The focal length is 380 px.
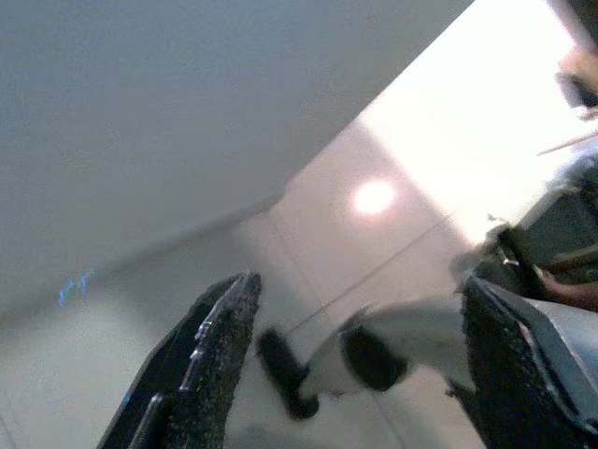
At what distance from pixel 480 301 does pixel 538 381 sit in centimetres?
2.7

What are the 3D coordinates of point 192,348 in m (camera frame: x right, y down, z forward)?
(-0.022, 0.025, 0.076)

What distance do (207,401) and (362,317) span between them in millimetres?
523

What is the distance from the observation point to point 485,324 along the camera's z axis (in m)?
0.094

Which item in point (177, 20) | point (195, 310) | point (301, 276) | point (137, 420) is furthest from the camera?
point (301, 276)

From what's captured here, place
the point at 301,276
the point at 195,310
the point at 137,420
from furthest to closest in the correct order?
the point at 301,276
the point at 195,310
the point at 137,420

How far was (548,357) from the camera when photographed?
74 mm

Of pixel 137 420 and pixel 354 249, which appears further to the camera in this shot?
pixel 354 249

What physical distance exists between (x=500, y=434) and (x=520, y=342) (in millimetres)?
24

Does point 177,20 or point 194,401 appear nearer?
point 194,401

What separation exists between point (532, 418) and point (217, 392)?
0.064 m

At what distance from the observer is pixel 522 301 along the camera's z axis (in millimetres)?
94

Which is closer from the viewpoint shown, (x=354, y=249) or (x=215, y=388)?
(x=215, y=388)

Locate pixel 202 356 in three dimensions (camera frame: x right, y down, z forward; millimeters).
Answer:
(-20, 26, 75)

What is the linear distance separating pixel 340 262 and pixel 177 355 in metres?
0.867

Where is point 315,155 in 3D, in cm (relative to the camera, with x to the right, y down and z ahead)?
(2.1, -12.0, 65.9)

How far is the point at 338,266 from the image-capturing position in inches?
36.39

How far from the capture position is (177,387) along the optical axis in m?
0.068

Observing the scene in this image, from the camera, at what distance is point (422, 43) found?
0.479 metres

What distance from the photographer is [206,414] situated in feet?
0.254

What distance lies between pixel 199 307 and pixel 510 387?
0.071 m

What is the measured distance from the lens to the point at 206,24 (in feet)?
0.750

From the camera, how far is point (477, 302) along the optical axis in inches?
3.90
